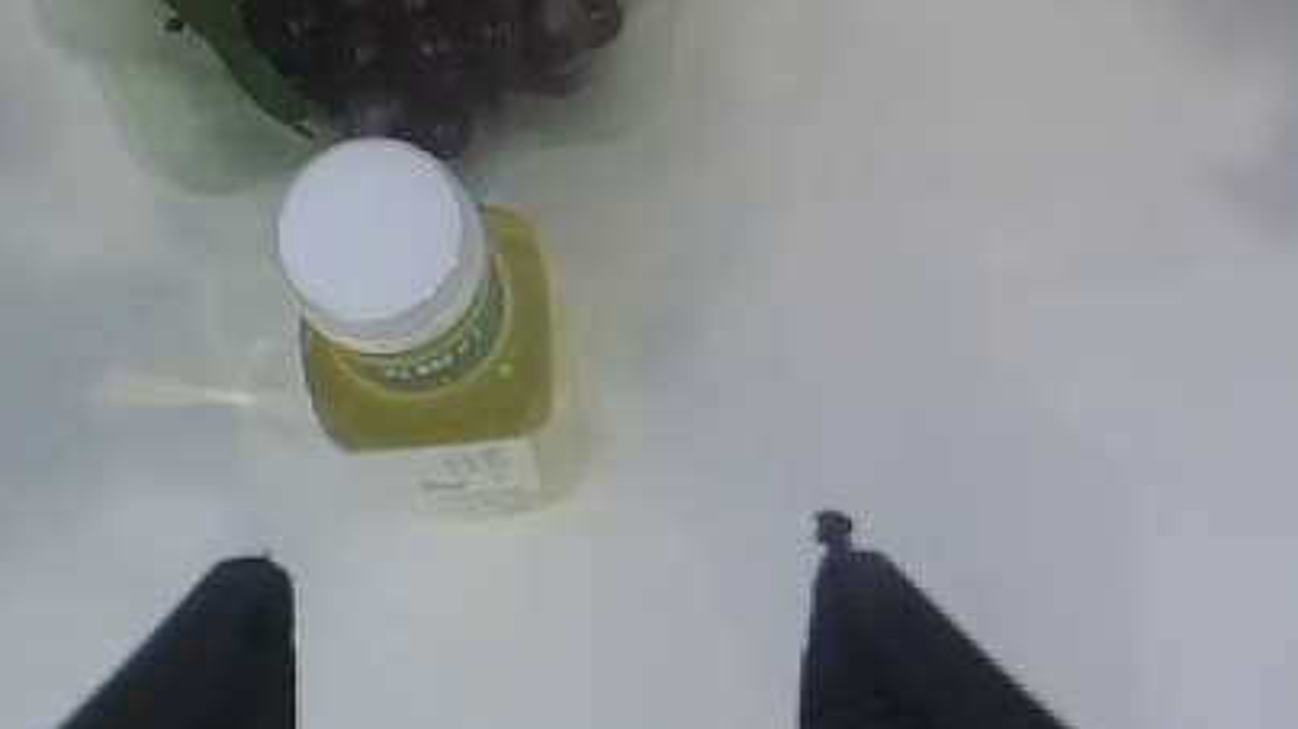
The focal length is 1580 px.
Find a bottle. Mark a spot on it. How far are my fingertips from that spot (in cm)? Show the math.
Where the fingertips would meet: at (547, 671), depth ≈ 12.0 cm
Bottle: at (432, 367), depth ≈ 33.5 cm
Forward = object depth - fingertip depth = 33.5 - 12.0 = 21.5 cm
Right of the fingertips ≈ -2.0 cm
Down from the fingertips ≈ -0.8 cm
Straight-line distance = √(forward² + right² + down²) = √(21.5² + (-2.0)² + (-0.8)²) = 21.6 cm
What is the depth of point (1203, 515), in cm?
47.0
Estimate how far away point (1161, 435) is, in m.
0.48
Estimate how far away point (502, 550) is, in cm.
48.7
